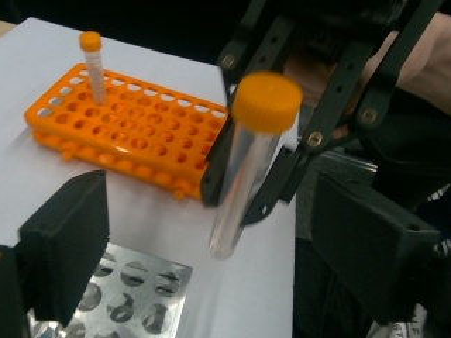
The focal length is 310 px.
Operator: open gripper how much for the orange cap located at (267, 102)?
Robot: About 0.8 inches, judging by the image.
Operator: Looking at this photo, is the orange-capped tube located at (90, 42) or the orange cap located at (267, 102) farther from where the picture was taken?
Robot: The orange-capped tube, by depth.
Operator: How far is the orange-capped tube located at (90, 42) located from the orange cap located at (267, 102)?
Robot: 9.8 inches
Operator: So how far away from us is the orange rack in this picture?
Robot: That's 13.1 inches.
